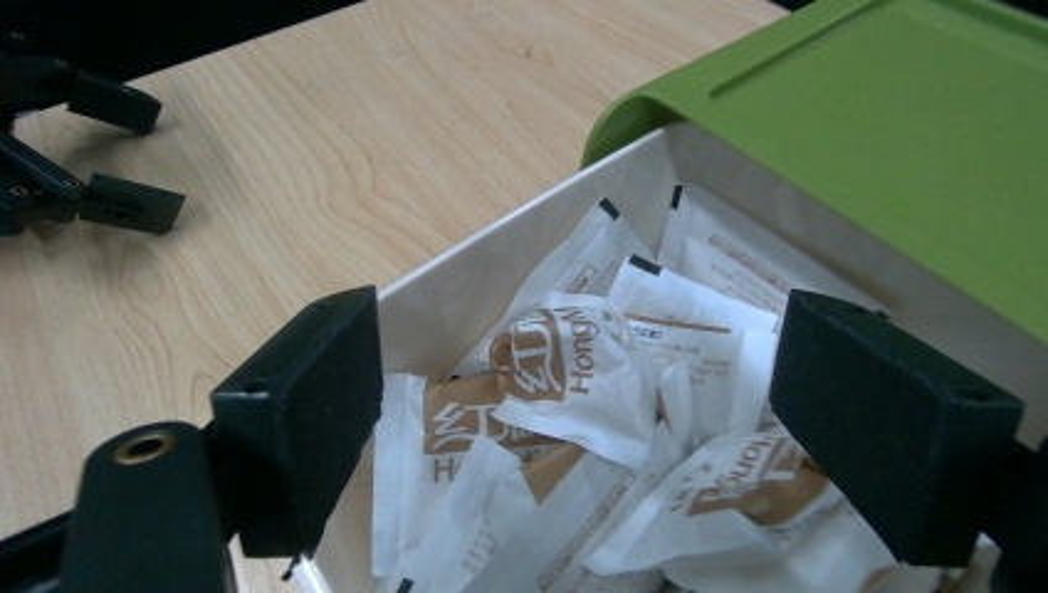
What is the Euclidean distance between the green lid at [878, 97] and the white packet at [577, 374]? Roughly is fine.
About 4 inches.

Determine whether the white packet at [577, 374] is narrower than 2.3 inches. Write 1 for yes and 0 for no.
1

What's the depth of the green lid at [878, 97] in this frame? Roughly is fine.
About 6 inches.

